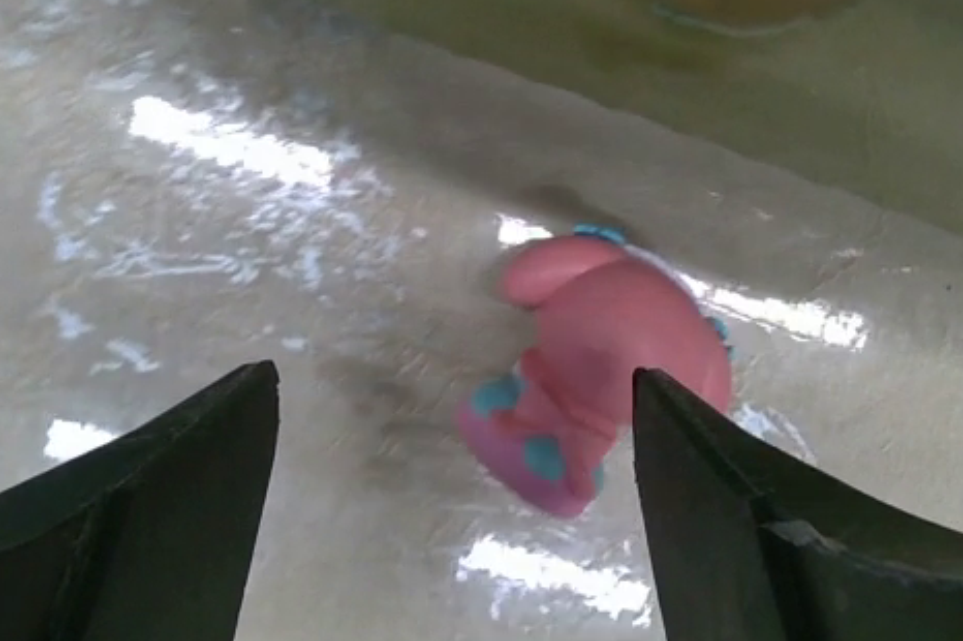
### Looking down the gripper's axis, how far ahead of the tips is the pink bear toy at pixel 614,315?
2.2 centimetres.

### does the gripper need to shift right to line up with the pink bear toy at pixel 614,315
Yes.

